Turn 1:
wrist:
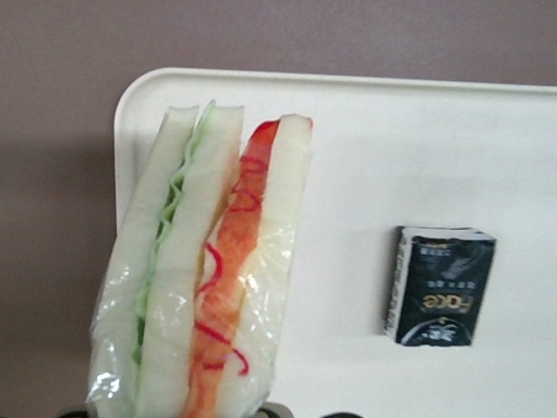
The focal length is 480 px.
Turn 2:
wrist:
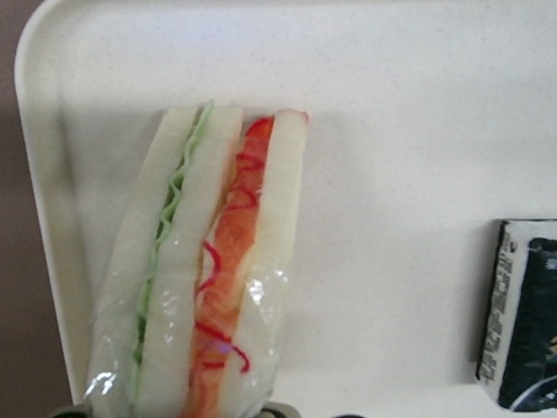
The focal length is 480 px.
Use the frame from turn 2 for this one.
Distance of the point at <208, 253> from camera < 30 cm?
Yes
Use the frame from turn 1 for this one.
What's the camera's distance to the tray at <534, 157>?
32 cm
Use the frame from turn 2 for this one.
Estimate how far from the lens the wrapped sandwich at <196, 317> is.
11 cm
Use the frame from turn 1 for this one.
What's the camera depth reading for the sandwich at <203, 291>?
11 cm
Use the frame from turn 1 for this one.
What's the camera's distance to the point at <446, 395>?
36 cm
